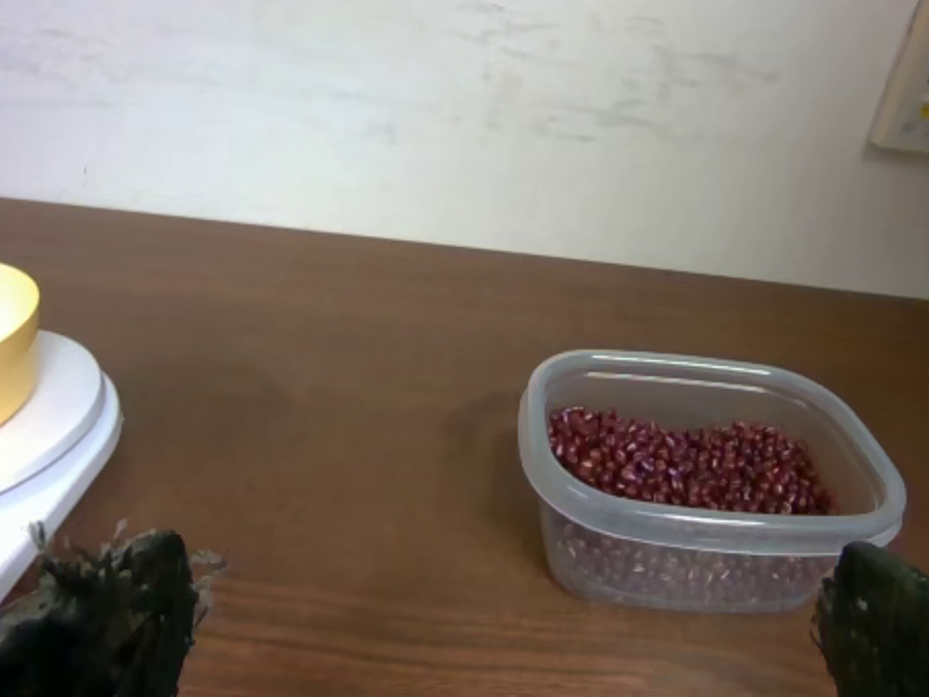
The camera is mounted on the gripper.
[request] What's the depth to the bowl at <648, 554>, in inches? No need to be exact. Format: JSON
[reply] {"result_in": 10}
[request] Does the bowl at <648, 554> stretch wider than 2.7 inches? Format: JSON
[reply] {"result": true}
